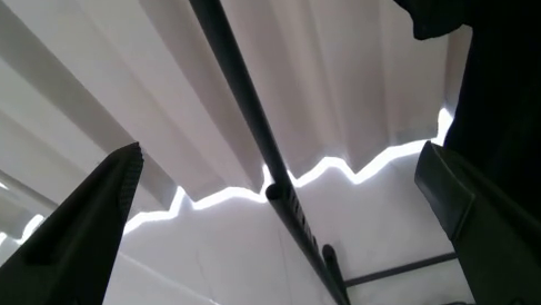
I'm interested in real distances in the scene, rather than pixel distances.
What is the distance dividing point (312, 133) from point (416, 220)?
0.413 metres

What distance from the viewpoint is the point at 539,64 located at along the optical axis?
1.593 feet

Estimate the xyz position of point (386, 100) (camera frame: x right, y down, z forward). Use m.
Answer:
(0.322, -0.145, 1.030)

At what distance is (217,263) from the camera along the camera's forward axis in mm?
1173

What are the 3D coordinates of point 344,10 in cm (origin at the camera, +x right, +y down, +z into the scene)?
(16.0, -30.7, 79.5)

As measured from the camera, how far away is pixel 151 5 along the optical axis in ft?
2.317

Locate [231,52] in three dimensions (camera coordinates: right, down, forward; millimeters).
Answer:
(-30, -76, 276)

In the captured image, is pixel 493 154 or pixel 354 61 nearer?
pixel 493 154

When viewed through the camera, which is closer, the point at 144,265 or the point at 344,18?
the point at 344,18

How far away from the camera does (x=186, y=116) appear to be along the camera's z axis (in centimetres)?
98.3

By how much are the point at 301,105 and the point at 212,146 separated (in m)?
0.300

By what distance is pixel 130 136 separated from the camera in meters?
1.026

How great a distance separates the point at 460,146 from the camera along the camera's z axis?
2.210 ft

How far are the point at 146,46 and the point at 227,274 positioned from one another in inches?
29.20

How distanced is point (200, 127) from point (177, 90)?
0.158 m

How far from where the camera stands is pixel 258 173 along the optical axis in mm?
1252

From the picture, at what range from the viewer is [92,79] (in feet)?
2.740

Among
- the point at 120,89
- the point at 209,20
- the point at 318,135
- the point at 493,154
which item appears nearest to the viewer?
the point at 209,20

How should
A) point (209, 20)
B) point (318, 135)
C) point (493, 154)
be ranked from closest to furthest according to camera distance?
point (209, 20) → point (493, 154) → point (318, 135)

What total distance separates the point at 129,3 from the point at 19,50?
27.7 centimetres

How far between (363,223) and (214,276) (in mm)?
509

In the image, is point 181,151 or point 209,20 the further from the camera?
point 181,151

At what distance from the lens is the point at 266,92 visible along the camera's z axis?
3.235 ft
